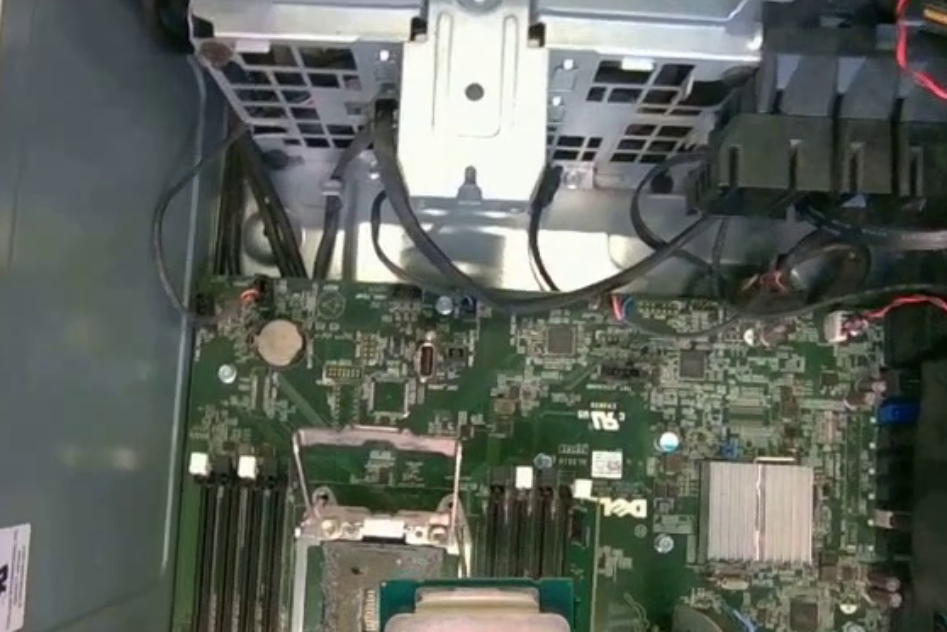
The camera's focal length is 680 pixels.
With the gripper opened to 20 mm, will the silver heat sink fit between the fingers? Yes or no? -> No
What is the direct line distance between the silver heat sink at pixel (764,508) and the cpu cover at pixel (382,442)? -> 164 mm
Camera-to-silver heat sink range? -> 280 mm
